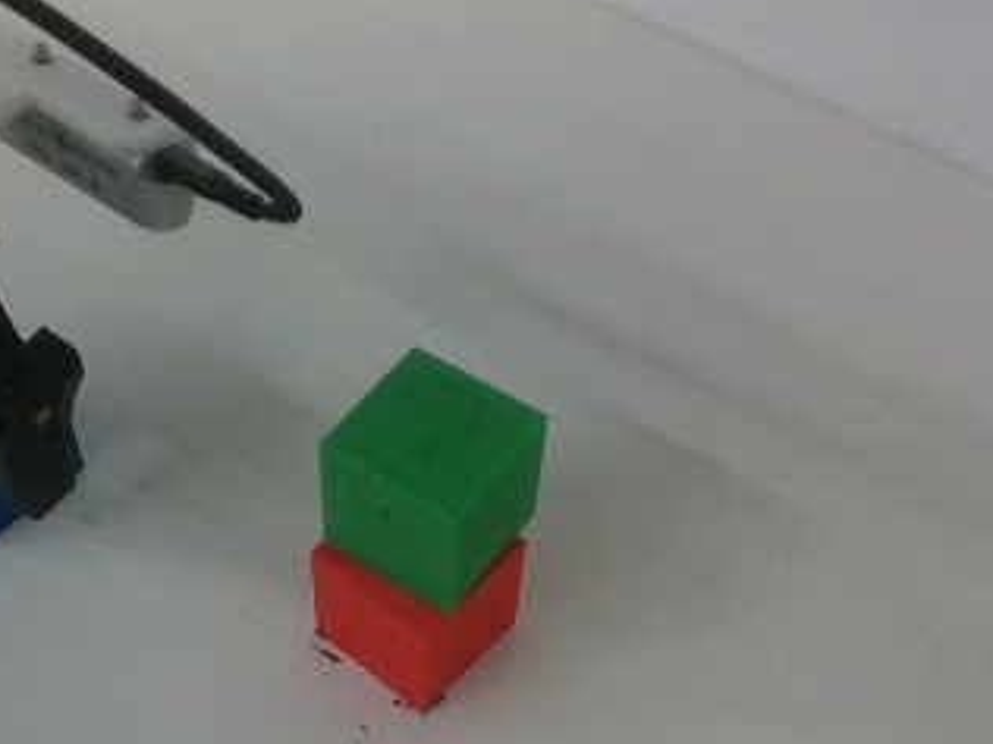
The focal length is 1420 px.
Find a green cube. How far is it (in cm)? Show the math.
Pixel: (435, 447)
Endpoints: (373, 566), (485, 383)
Apparent span = √((485 − 373)² + (566 − 383)²) = 215 px
True span ≈ 6.7 cm
Distance from the camera = focal length × true span / apparent span = 1420 × 6.7 / 215 = 44.3 cm
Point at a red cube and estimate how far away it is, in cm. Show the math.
Pixel: (416, 641)
Endpoints: (317, 629), (512, 623)
Apparent span = √((512 − 317)² + (629 − 623)²) = 195 px
True span ≈ 6.6 cm
Distance from the camera = focal length × true span / apparent span = 1420 × 6.6 / 195 = 48.1 cm
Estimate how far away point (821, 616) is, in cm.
49.6
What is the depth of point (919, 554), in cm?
51.2
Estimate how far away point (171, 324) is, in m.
0.583
